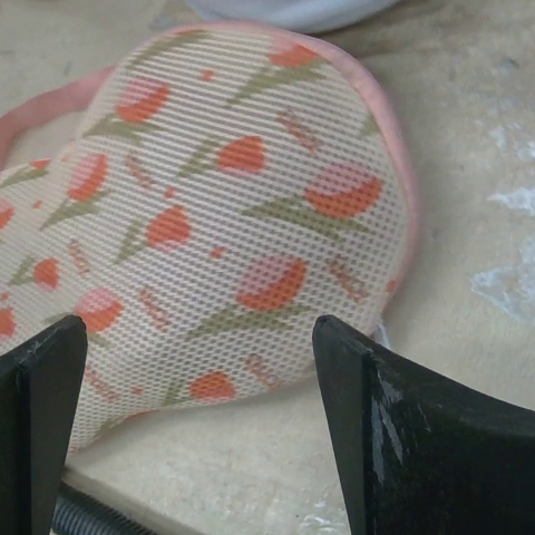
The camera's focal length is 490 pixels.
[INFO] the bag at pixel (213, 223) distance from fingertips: 68 millimeters
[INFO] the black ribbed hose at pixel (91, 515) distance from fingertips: 170 millimeters
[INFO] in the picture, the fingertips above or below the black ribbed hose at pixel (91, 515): above
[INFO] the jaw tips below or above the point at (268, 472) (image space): above
